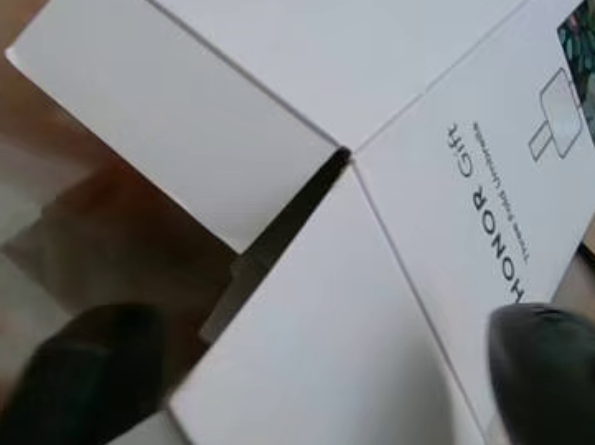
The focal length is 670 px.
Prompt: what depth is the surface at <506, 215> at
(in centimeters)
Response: 12.8

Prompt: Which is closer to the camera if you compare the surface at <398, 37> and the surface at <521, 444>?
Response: surface at <521, 444>

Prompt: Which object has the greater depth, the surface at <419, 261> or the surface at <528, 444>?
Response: surface at <419, 261>

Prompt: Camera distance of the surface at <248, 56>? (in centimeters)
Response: 9.5

